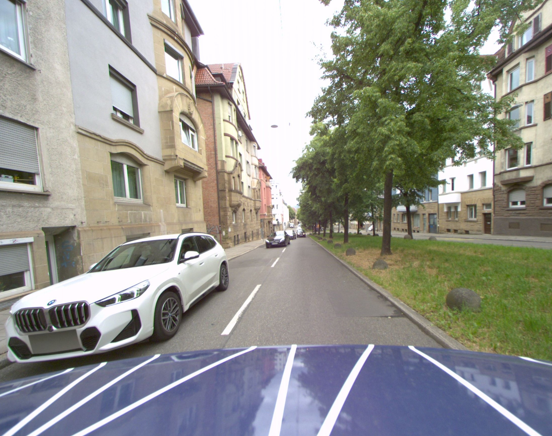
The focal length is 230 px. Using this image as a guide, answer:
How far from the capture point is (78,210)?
7.40 metres

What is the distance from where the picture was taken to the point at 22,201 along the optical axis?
6.05m

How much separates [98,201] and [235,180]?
1492cm

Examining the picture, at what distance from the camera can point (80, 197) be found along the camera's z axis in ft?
24.7

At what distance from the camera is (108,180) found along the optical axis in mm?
8668

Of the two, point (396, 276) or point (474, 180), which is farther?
point (474, 180)

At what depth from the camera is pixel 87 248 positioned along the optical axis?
7494 mm

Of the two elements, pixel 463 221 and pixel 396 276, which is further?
pixel 463 221

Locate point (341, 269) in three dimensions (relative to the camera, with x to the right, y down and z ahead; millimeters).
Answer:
(2651, 2053, 8815)

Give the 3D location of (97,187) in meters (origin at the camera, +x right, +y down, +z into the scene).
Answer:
(-5.82, -0.97, 8.15)

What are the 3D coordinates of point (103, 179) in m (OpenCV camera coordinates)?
(-5.82, -1.27, 8.40)

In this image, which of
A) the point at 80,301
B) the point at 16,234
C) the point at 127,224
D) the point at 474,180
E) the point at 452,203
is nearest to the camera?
the point at 80,301

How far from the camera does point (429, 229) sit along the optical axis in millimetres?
30694

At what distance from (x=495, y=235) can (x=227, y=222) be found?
24874mm

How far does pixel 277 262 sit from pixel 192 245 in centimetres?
658

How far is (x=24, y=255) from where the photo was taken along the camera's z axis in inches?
235

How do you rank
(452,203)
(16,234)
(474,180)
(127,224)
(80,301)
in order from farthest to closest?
(452,203) → (474,180) → (127,224) → (16,234) → (80,301)

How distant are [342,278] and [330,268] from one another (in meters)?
1.84

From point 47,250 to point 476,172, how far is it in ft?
103

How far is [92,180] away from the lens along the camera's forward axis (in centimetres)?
797

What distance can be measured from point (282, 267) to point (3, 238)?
7.69m

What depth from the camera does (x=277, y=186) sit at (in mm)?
72895
